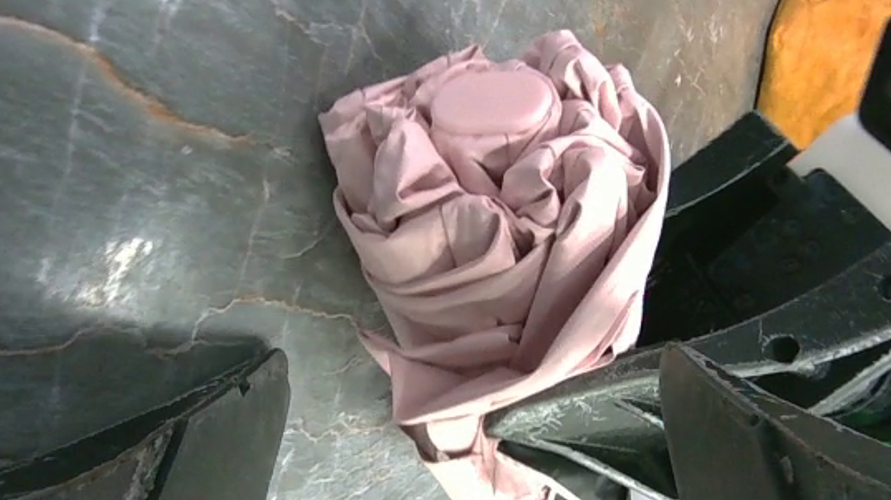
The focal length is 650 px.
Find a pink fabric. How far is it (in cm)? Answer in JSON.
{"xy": [504, 232], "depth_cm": 12.8}
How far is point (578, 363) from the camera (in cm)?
15.7
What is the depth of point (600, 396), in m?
0.170
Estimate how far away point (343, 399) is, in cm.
18.1
